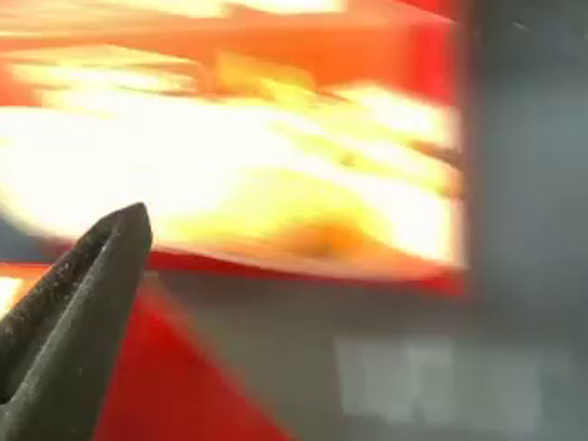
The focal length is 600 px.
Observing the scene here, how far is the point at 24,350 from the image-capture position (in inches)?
3.57

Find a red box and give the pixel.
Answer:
(206, 132)

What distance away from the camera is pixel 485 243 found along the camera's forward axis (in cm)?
24.1

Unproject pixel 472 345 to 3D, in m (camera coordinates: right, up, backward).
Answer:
(0.070, -0.049, -0.227)

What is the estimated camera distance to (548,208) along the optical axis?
0.23 m

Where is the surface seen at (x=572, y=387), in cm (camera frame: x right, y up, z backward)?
(10.3, -6.1, -20.8)

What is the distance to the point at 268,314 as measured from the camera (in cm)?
24.1

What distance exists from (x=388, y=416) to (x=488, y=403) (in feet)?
0.12

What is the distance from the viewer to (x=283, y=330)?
0.24 m

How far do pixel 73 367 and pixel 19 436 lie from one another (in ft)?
0.06

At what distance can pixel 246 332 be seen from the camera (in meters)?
0.24

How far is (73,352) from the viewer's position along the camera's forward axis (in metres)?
0.09

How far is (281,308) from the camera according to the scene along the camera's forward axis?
0.24 metres

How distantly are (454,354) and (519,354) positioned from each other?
0.081 ft

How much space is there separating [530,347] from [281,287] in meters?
0.10
